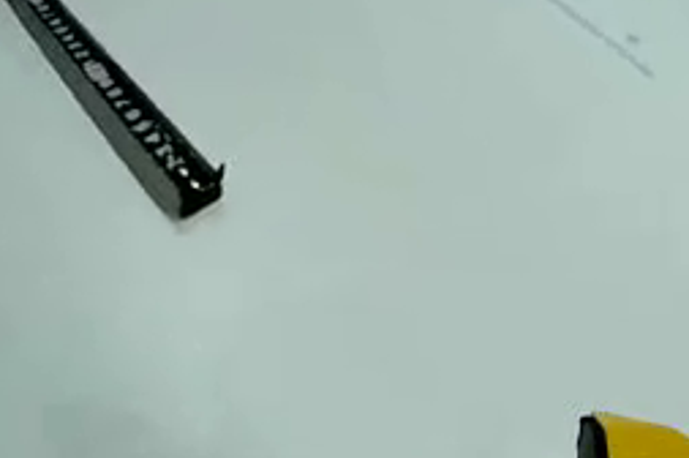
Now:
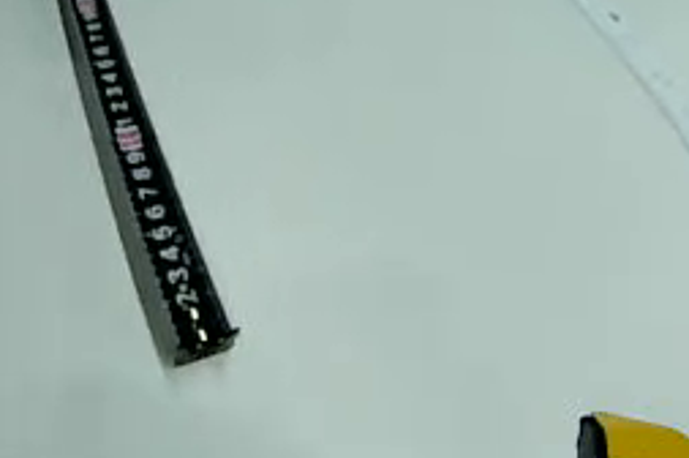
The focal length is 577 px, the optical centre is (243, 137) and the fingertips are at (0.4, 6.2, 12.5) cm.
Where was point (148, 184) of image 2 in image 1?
[128, 106]
